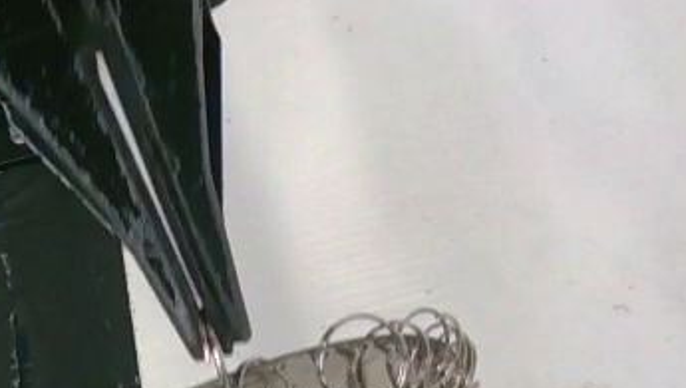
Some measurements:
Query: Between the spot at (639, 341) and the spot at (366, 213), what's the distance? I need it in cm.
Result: Just about 13.9 cm.
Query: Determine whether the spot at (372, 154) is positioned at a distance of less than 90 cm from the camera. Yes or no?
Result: Yes.
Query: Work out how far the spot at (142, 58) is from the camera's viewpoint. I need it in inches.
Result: Somewhere near 6.0 in.
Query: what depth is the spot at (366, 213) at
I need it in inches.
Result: Maybe 17.2 in.
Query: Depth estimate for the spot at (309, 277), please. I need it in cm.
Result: Around 42.2 cm.
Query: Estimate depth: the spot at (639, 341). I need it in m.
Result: The spot at (639, 341) sits about 0.393 m away.
